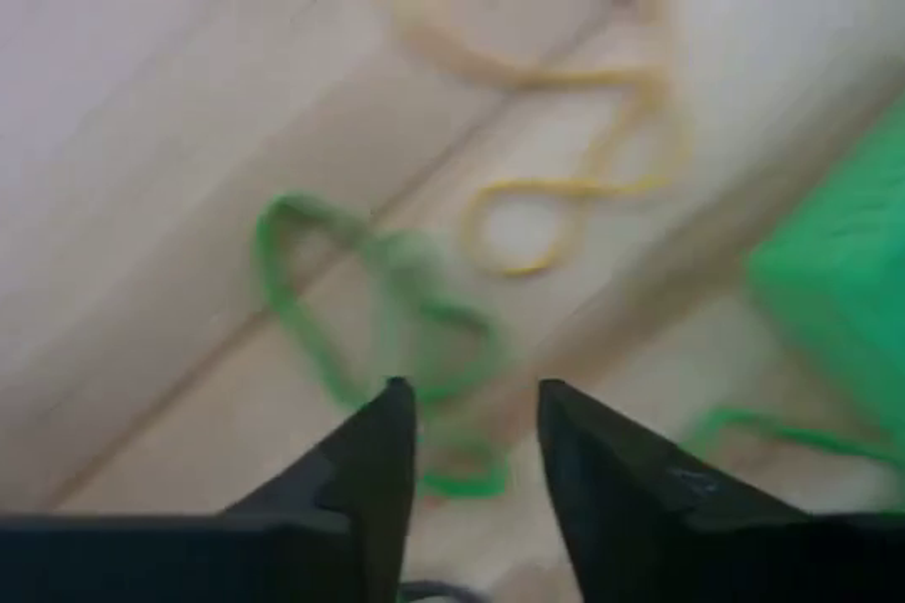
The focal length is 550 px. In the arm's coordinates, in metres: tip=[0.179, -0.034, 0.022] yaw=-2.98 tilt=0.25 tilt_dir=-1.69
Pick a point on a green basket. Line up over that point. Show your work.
Green basket: at (853, 270)
Going straight down, the gripper lands at: (457, 363)
Gap right in the picture ≈ 0.062 m
Gap up in the picture ≈ 0.026 m
Picture right, in the arm's axes = (cos(yaw), sin(yaw)) = (cos(-2.98), sin(-2.98)) = (-0.987, -0.161)
Picture up, in the arm's axes = (-sin(yaw), cos(yaw)) = (0.161, -0.987)
Move = gap right × picture right + gap up × picture up = 0.062 × (-0.987, -0.161) + 0.026 × (0.161, -0.987) = (-0.057, -0.036) m
Target = tip + move = (0.179, -0.034) + (-0.057, -0.036) = (0.122, -0.070) m
Length of the move = √((-0.057)² + (-0.036)²) = 0.067 m
Already lined up (within 0.02 m)? 0.067 ≥ 0.02, so no
